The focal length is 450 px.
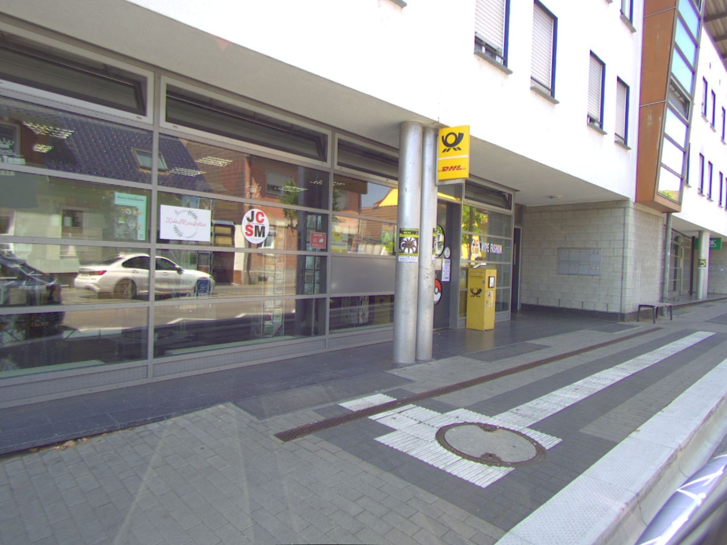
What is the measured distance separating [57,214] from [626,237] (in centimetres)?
1237

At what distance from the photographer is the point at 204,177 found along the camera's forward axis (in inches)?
353

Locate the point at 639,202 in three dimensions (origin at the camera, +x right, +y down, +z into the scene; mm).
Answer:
(7086, -1740, 12197)

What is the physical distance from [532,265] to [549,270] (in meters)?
0.67

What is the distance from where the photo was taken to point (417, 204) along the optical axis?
5872 mm

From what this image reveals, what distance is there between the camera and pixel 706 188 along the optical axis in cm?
1835

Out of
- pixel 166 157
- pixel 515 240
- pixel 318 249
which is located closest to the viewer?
pixel 318 249

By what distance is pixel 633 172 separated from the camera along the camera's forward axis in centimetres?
1181

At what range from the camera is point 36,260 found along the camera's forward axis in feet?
12.0

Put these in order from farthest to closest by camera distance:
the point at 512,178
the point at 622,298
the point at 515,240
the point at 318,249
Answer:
the point at 515,240 → the point at 622,298 → the point at 512,178 → the point at 318,249

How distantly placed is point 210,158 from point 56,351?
3.55 metres

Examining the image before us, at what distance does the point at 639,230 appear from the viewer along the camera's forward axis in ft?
40.4

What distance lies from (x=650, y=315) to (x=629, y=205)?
3.44m

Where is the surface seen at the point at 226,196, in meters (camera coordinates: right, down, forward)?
(-1.53, -0.81, 4.91)

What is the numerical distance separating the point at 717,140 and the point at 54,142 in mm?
23087

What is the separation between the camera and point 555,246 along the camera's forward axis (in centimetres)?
1315

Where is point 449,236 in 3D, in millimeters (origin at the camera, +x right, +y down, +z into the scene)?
(1687, -688, 9104)

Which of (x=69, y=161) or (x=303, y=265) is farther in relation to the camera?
(x=69, y=161)

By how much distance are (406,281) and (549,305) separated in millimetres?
8862

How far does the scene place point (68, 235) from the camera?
13.3ft

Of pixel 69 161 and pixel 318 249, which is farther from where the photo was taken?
pixel 69 161

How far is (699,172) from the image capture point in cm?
1728

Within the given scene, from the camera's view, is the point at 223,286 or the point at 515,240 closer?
the point at 223,286
